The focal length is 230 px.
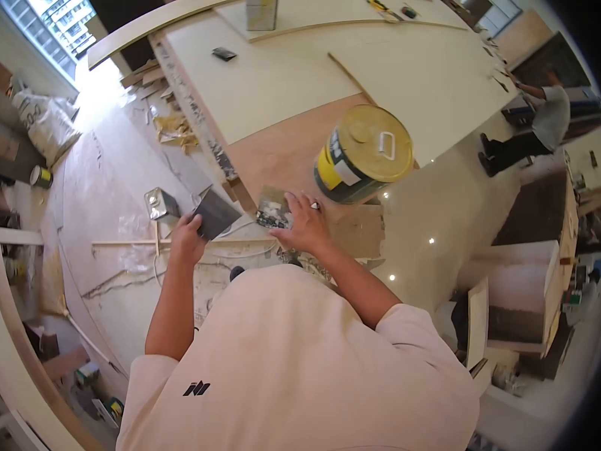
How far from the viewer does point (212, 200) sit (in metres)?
0.511

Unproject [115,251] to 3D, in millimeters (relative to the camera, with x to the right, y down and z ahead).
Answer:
(-1197, 170, 1152)

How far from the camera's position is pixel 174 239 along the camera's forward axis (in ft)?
1.419

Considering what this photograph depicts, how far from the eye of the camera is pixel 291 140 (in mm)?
575

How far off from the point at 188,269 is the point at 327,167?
1.164 feet

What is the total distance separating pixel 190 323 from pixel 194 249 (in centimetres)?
15.8

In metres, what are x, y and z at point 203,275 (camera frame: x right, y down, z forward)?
(-0.572, 0.297, 1.268)

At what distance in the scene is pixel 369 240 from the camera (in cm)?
145.6

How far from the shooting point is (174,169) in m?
1.290

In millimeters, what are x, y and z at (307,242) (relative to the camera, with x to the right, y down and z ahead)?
(15, 35, 480)

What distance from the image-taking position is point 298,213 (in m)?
0.493

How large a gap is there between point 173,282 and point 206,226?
16.3cm

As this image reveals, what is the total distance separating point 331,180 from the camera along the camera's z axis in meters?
0.489

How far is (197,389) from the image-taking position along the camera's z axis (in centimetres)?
17.7

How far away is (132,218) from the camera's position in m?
1.179
